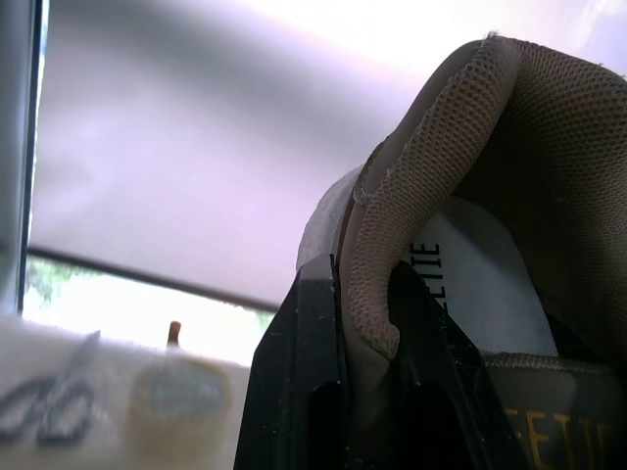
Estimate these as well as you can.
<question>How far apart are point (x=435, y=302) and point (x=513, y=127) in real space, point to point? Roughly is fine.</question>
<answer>approx. 40 mm</answer>
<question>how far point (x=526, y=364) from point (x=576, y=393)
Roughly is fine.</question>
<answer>approx. 12 mm</answer>
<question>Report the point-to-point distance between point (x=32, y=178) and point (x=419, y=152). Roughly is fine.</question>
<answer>approx. 941 mm</answer>
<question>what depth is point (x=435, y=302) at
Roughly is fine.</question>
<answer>approx. 70 mm</answer>
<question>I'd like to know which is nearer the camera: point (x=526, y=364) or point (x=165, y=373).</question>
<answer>point (x=526, y=364)</answer>
